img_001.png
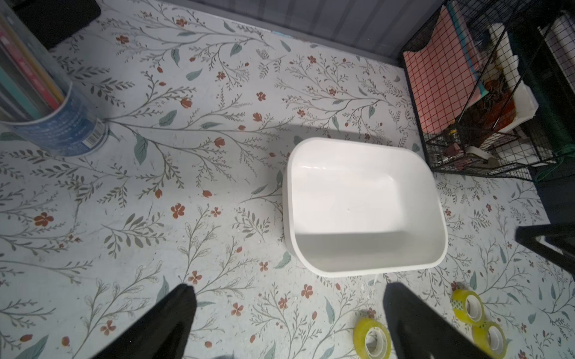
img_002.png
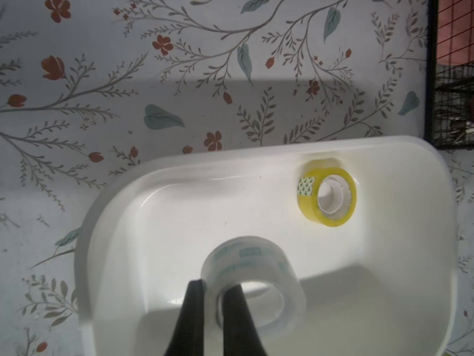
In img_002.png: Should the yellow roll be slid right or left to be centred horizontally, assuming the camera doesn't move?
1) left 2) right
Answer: 1) left
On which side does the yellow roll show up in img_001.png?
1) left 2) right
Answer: 2) right
